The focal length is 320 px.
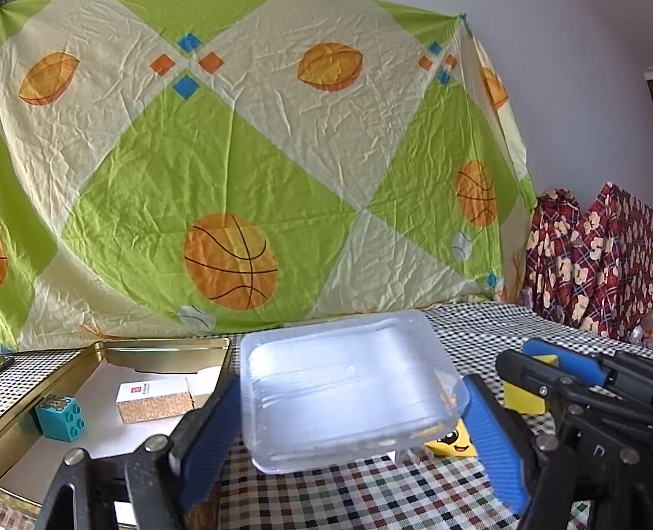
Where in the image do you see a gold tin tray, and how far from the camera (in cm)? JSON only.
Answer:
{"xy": [96, 354], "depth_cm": 32.0}

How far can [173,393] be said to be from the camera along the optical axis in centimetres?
25.5

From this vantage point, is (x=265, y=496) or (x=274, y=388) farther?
(x=265, y=496)

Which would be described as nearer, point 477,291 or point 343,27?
point 343,27

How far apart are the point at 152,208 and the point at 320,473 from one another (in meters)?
0.443

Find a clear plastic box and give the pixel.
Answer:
(351, 391)

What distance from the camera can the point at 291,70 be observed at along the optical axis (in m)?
0.510

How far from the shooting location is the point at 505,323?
0.537 meters

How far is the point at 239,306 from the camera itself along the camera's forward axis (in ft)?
1.678

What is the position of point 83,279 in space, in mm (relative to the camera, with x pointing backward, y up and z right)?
(-428, -12, -417)

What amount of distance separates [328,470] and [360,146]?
20.92 inches

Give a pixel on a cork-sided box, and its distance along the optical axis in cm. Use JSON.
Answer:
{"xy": [154, 398], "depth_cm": 24.4}

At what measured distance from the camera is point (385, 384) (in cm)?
10.6

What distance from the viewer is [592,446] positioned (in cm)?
6.8

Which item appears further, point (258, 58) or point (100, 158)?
point (258, 58)

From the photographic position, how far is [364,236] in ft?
1.910

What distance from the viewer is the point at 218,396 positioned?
0.094 meters

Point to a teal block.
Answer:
(60, 411)

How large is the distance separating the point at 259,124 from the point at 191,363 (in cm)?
39.0

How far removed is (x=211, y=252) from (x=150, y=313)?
6.00 inches

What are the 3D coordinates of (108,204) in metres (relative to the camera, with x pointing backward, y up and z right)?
(-0.418, 0.104, -0.352)
